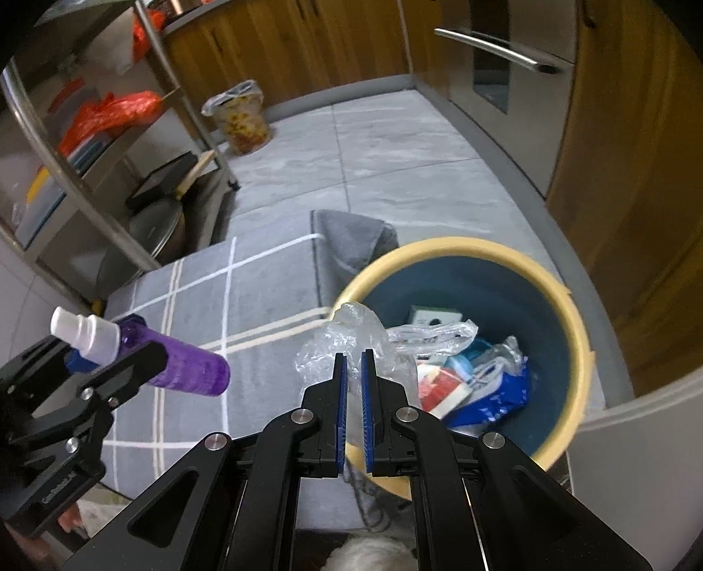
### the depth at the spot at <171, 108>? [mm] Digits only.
1015

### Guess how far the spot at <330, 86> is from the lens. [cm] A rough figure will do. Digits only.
113

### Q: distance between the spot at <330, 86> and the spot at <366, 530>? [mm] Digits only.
1549

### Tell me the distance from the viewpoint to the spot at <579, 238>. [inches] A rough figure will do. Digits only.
15

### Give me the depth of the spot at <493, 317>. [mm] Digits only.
335

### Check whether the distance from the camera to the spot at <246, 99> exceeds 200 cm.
No.

